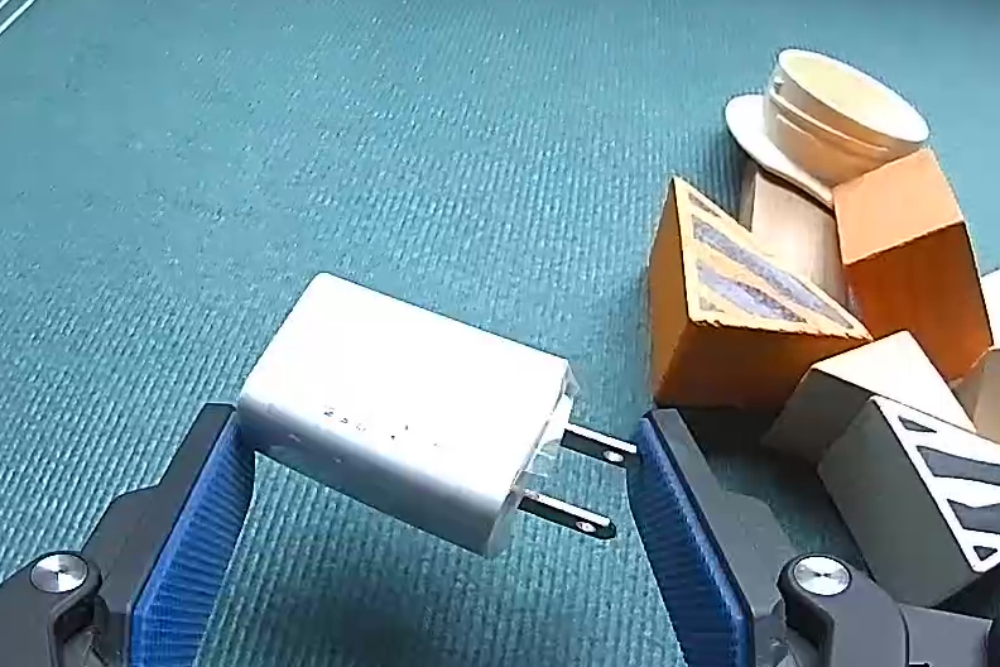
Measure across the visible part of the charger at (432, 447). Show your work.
True span ≈ 3.0 cm
Edges: (406, 521), (475, 329)
Span in pixels = √((475 - 406)² + (521 - 329)²) = 204 px
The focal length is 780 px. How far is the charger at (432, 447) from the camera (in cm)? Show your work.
Depth = focal length · true span / span in pixels = 780 · 3.0 / 204 = 11.5 cm
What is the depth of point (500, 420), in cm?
10.6
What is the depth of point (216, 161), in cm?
21.5
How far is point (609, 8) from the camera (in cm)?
28.0
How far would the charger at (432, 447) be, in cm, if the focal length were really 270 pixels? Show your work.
Depth = focal length · true span / span in pixels = 270 · 3.0 / 204 = 4.0 cm
